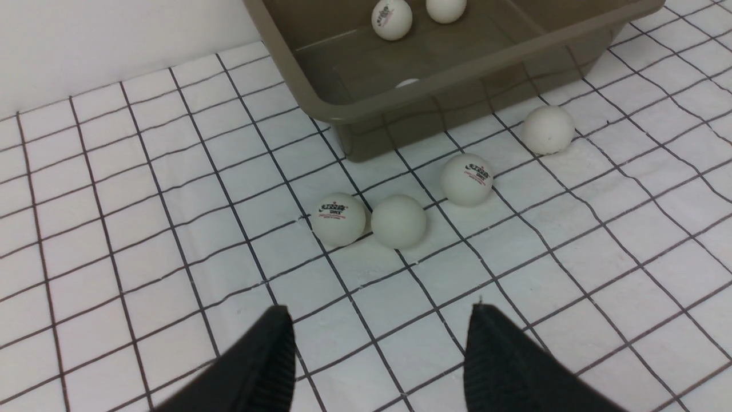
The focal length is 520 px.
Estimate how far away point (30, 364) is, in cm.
34.0
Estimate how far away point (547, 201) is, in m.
0.399
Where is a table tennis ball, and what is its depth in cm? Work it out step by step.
Pixel: (397, 216)
Edges: (371, 221), (426, 221)
Size in pixels = 426 - 371 = 55 px
Actual size ≈ 3.9 cm
Depth = focal length * actual size / size in pixels = 520 * 3.9 / 55 = 36.9 cm
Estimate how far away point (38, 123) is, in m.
0.475
